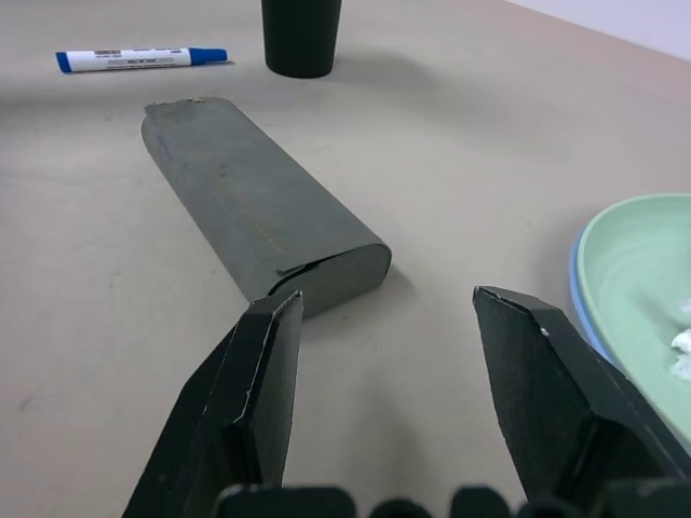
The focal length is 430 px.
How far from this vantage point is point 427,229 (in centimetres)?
20.4

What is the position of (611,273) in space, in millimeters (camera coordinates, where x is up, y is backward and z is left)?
(-7, -188, -121)

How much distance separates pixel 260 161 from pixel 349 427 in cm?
11.9

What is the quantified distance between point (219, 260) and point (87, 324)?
0.052m

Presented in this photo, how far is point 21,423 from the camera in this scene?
0.117 metres

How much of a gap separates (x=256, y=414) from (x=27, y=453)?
90mm

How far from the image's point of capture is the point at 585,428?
0.062 meters

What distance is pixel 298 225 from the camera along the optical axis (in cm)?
15.4

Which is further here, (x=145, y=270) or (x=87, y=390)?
(x=145, y=270)

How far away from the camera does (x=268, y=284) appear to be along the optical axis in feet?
0.445

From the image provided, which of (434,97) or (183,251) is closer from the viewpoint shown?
(183,251)

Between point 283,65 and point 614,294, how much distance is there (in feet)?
0.876

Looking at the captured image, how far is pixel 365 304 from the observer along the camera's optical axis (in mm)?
166

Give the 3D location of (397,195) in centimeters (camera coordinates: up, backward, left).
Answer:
(3.3, -22.2, -3.0)

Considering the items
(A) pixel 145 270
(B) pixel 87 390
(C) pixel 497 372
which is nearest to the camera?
(C) pixel 497 372

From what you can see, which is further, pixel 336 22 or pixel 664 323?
pixel 336 22

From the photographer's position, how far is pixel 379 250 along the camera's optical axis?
155 millimetres

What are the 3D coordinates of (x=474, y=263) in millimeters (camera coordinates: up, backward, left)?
(-2, -190, -60)

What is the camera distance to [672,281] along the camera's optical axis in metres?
0.196

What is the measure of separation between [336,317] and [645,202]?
0.154 m

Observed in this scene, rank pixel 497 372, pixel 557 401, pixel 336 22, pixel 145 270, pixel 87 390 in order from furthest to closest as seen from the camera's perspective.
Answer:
pixel 336 22 > pixel 145 270 > pixel 87 390 > pixel 497 372 > pixel 557 401

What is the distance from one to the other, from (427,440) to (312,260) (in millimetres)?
66

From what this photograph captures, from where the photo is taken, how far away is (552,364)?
2.72 inches
